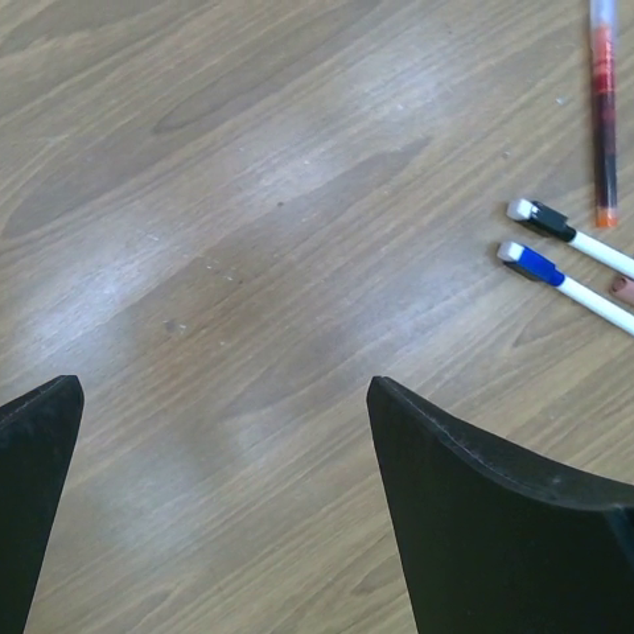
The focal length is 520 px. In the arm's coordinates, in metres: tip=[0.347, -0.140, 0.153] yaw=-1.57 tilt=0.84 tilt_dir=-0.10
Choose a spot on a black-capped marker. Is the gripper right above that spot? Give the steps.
Black-capped marker: pixel (583, 242)
Going straight down, the gripper lands at: (205, 348)
Offset right in the picture ≈ 0.216 m
Offset up in the picture ≈ 0.059 m
Picture right, in the arm's axes = (cos(yaw), sin(yaw)) = (cos(-1.57), sin(-1.57)) = (0.001, -1.000)
Picture up, in the arm's axes = (-sin(yaw), cos(yaw)) = (1.000, 0.001)
Move = offset right × picture right + offset up × picture up = 0.216 × (0.001, -1.000) + 0.059 × (1.000, 0.001) = (0.059, -0.216) m
Target = tip + move = (0.347, -0.140) + (0.059, -0.216) = (0.406, -0.356) m
Distance to move = √(0.059² + (-0.216)²) = 0.224 m
Lined up (within 0.02 m)? 0.224 ≥ 0.02, so no
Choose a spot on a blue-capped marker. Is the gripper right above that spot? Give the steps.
Blue-capped marker: pixel (572, 284)
Going straight down, the gripper lands at: (205, 348)
Offset right in the picture ≈ 0.211 m
Offset up in the picture ≈ 0.034 m
Picture right, in the arm's axes = (cos(yaw), sin(yaw)) = (cos(-1.57), sin(-1.57)) = (0.001, -1.000)
Picture up, in the arm's axes = (-sin(yaw), cos(yaw)) = (1.000, 0.001)
Move = offset right × picture right + offset up × picture up = 0.211 × (0.001, -1.000) + 0.034 × (1.000, 0.001) = (0.034, -0.211) m
Target = tip + move = (0.347, -0.140) + (0.034, -0.211) = (0.381, -0.351) m
Distance to move = √(0.034² + (-0.211)²) = 0.214 m
Lined up (within 0.02 m)? 0.214 ≥ 0.02, so no
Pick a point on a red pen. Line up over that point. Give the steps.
Red pen: pixel (604, 112)
Going straight down, the gripper lands at: (205, 348)
Offset right in the picture ≈ 0.227 m
Offset up in the picture ≈ 0.132 m
Picture right, in the arm's axes = (cos(yaw), sin(yaw)) = (cos(-1.57), sin(-1.57)) = (0.001, -1.000)
Picture up, in the arm's axes = (-sin(yaw), cos(yaw)) = (1.000, 0.001)
Move = offset right × picture right + offset up × picture up = 0.227 × (0.001, -1.000) + 0.132 × (1.000, 0.001) = (0.132, -0.227) m
Target = tip + move = (0.347, -0.140) + (0.132, -0.227) = (0.479, -0.367) m
Distance to move = √(0.132² + (-0.227)²) = 0.263 m
Lined up before moving (within 0.02 m)? 0.263 ≥ 0.02, so no
